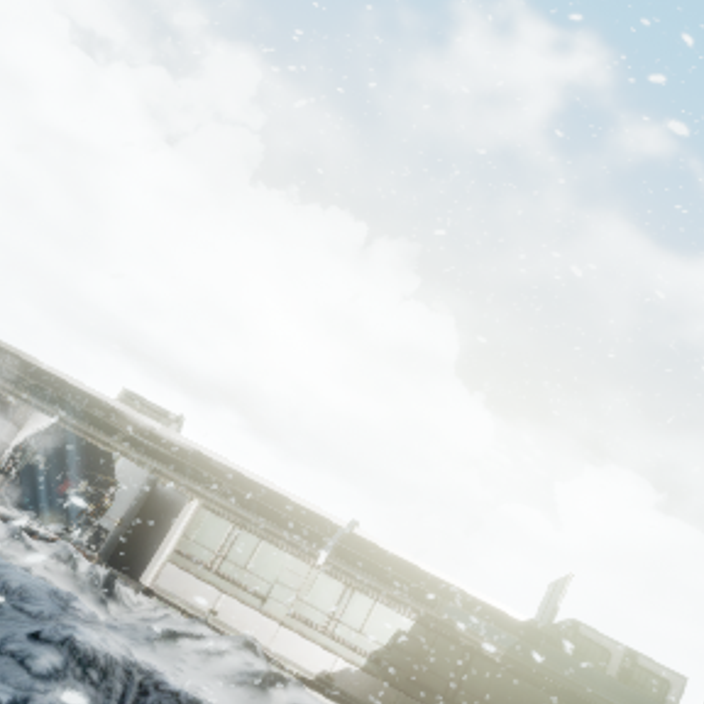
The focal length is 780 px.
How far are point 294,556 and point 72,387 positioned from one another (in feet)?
34.0

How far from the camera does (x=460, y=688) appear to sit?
19936 millimetres

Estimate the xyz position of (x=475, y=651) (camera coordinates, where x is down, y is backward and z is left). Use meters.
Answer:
(8.05, -20.28, -3.29)

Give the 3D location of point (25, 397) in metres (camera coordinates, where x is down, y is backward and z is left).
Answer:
(1.52, -24.20, 9.91)

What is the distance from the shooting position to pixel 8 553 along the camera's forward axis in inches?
689

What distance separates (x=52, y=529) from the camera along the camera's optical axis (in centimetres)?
2259

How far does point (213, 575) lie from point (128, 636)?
489cm

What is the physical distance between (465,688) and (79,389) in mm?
15760

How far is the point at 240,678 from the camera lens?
53.9 ft

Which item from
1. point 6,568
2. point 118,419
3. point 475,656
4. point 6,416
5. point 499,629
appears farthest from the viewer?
point 118,419

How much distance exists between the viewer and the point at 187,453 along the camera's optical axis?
2535 cm

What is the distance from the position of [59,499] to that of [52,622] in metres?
28.4

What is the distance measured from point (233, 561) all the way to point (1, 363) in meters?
10.3

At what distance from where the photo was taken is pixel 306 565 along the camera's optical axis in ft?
70.0

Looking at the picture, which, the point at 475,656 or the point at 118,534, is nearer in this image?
the point at 475,656

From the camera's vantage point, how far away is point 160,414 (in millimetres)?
29332

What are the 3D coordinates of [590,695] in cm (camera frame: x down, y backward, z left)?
(888, -1936, -611)

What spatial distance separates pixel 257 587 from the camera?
69.5ft

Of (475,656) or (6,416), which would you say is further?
(6,416)

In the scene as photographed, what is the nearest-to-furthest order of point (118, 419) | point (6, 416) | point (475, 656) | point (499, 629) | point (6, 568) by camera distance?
point (6, 568) < point (475, 656) < point (499, 629) < point (6, 416) < point (118, 419)

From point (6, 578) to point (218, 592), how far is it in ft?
49.2

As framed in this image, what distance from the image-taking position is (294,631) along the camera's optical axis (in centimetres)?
2067

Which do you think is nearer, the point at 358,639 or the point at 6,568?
the point at 6,568
